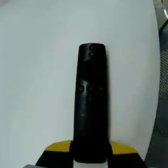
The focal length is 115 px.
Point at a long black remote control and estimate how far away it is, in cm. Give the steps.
Location: (91, 97)
Endpoints: (74, 103), (107, 103)
Apparent size = 107 − 74 = 33 px
True size ≈ 3.6 cm
Distance from the camera = focal length × true size ÷ apparent size = 115 × 3.6 ÷ 33 = 12.5 cm
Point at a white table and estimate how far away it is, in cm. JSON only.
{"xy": [21, 64], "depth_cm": 16.5}
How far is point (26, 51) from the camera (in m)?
0.174
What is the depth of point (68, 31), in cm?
18.3
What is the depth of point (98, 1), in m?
0.215
